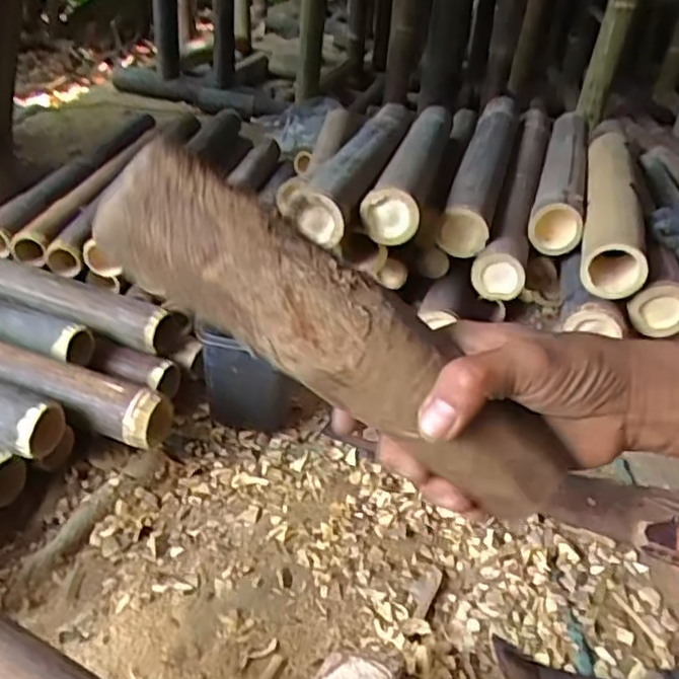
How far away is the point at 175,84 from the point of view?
72.07 inches

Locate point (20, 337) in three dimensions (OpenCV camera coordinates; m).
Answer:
(-0.369, -0.002, 0.767)

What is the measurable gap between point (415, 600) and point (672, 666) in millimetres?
229

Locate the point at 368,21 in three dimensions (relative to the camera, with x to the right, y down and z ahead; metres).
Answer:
(0.100, -1.103, 2.300)

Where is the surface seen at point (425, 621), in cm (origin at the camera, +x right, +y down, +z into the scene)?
(7.5, 24.9, 58.4)

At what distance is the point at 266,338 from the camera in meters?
0.31

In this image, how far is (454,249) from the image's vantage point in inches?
36.34

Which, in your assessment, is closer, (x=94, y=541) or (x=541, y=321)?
(x=94, y=541)

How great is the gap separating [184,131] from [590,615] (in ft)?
3.71

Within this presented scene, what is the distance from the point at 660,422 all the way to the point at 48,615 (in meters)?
0.51

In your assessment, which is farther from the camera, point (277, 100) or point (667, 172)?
point (277, 100)

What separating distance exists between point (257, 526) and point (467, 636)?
0.732 ft

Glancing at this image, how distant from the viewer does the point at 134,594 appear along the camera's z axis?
586 millimetres

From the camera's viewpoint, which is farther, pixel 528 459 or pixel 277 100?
pixel 277 100

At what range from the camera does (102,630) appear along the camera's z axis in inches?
21.99

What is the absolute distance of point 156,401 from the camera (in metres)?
0.66

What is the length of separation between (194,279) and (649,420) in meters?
0.23

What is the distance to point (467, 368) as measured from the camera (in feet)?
0.96

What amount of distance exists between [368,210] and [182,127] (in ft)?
2.09

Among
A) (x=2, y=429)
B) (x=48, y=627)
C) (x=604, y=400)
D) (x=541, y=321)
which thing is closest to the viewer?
(x=604, y=400)

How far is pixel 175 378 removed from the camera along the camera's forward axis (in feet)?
2.59

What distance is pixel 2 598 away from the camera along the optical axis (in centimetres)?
56.7

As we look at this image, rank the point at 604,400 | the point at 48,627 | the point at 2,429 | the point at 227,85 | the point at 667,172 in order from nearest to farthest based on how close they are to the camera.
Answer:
the point at 604,400
the point at 48,627
the point at 2,429
the point at 667,172
the point at 227,85
